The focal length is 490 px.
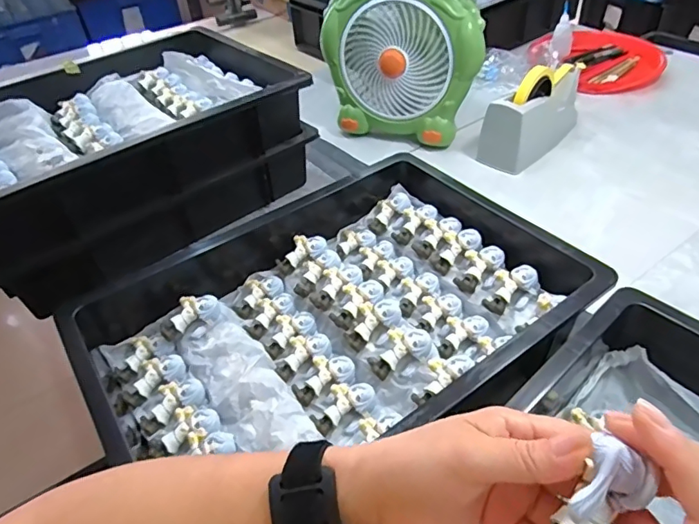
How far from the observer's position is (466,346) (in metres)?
0.499

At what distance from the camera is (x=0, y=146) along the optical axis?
74.6cm

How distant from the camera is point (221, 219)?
0.677 m

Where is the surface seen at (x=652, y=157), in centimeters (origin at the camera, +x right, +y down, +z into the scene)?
(47.0, -16.2, 76.3)

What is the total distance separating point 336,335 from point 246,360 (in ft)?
0.310

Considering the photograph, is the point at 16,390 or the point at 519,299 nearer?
the point at 519,299

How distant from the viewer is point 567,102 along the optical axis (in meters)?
0.814

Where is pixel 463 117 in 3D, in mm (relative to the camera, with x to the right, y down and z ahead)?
(227, -289, 985)

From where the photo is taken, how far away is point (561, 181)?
736 mm

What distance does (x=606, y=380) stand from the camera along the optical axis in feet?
1.506

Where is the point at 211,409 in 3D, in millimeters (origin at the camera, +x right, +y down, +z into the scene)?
(-126, 135, 451)

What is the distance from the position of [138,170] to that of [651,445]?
547 mm

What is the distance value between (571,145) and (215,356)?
0.648 m

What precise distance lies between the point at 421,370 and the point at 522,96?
0.470 meters

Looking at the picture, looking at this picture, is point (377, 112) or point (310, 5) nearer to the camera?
point (377, 112)

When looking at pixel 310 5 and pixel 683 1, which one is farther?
pixel 683 1

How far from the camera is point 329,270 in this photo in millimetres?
537

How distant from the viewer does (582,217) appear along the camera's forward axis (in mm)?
667

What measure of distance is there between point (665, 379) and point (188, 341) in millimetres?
456

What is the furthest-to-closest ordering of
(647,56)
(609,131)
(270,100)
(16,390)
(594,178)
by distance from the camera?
(16,390)
(647,56)
(609,131)
(594,178)
(270,100)

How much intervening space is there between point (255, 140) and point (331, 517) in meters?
0.503

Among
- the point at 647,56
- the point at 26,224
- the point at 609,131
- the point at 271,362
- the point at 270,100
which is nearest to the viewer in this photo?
the point at 271,362

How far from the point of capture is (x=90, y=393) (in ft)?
1.331
